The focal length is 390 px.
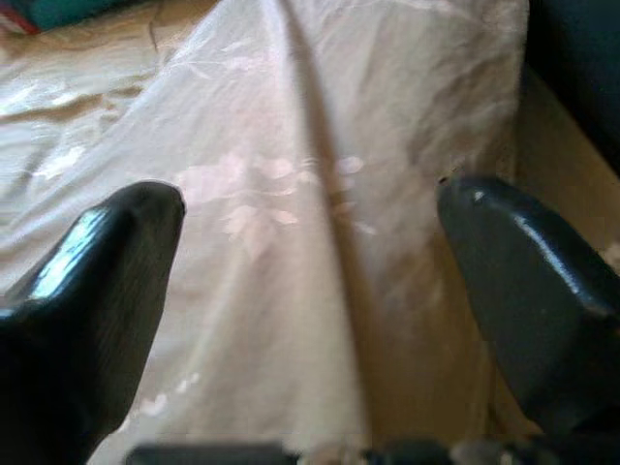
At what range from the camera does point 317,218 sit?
0.675ft

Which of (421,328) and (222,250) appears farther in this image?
(222,250)

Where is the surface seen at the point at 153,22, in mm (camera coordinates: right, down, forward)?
(-283, -375, 704)

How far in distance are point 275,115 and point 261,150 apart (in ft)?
0.129

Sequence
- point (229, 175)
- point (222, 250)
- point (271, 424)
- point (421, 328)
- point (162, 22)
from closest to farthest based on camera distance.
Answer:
point (271, 424) < point (421, 328) < point (222, 250) < point (229, 175) < point (162, 22)

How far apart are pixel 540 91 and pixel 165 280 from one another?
461mm

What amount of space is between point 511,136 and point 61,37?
0.824 metres

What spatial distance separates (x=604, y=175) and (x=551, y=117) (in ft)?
0.270

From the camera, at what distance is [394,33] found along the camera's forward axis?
32.7 cm

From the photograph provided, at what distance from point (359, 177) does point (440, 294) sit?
79 millimetres

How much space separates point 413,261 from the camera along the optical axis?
0.193 meters

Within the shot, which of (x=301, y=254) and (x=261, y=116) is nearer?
(x=301, y=254)

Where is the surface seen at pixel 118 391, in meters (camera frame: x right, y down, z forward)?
(-0.033, 0.028, 0.068)

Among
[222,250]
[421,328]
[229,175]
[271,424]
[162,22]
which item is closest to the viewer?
[271,424]

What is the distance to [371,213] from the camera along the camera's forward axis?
20.8cm

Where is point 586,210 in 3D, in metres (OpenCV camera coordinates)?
(0.238, -0.018, 0.337)

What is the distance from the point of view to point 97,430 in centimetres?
6.3

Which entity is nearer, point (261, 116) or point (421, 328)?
point (421, 328)

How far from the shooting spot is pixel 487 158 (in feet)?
0.840

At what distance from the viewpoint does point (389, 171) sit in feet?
0.745

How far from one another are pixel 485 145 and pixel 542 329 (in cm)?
22.3

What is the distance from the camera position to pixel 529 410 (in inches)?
2.77

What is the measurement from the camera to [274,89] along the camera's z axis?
32.0 centimetres
